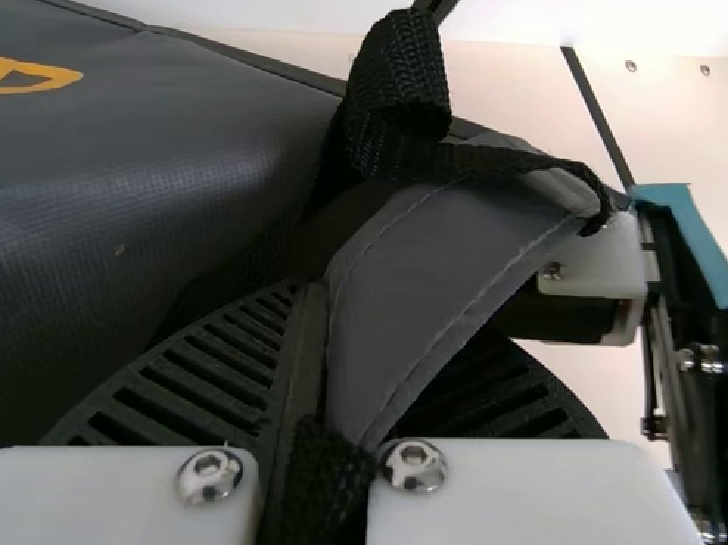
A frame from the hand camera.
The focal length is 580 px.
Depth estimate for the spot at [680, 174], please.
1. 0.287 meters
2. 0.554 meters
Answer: 2. 0.554 meters
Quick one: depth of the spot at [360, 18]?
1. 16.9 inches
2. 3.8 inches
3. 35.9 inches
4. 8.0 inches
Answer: 1. 16.9 inches
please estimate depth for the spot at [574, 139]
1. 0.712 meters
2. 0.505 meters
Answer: 2. 0.505 meters
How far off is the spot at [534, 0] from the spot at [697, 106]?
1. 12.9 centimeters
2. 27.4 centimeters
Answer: 2. 27.4 centimeters
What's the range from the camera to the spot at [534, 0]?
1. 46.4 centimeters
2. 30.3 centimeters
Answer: 1. 46.4 centimeters
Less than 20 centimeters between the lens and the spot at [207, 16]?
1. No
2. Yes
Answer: 1. No
